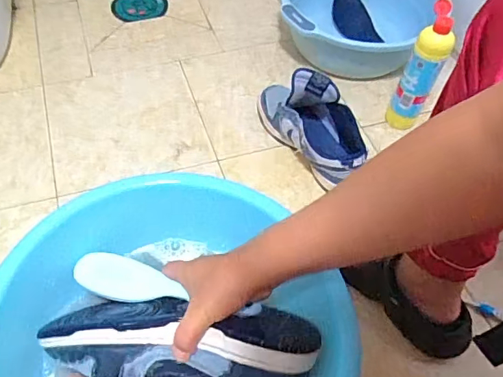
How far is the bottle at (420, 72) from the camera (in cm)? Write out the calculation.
Edges: (452, 5), (391, 127)
Physical size ≈ 25.4 cm
Apparent size = sqrt((452 - 391)^2 + (127 - 5)^2) = 136 px
Focal length ≈ 470 px
Depth = focal length * physical size / apparent size = 470 * 25.4 / 136 = 87.8 cm
